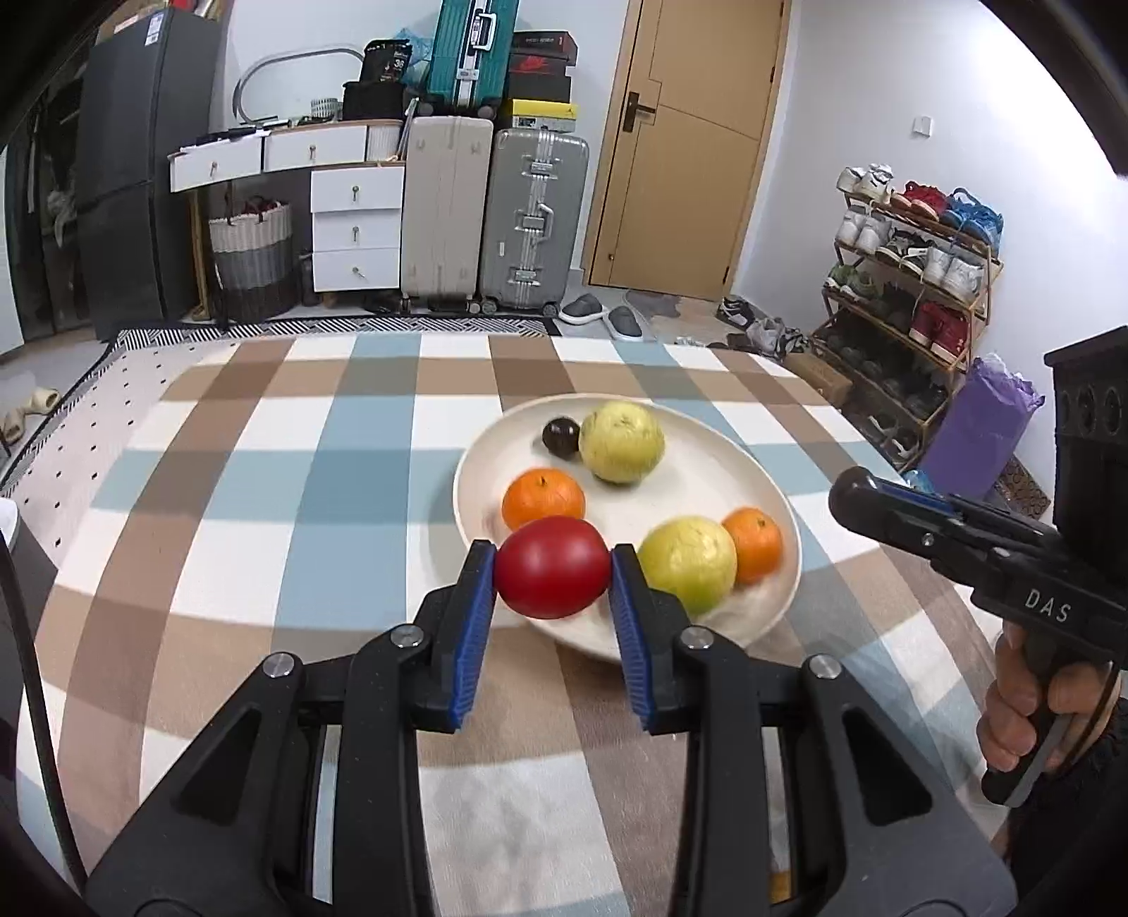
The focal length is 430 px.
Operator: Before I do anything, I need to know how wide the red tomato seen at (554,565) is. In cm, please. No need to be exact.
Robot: Looks like 3 cm.
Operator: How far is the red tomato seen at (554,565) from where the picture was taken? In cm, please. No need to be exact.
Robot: Around 11 cm.
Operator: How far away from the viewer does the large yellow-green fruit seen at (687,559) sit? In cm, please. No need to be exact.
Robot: It's 17 cm away.
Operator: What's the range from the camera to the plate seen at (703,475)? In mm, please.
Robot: Approximately 289 mm.
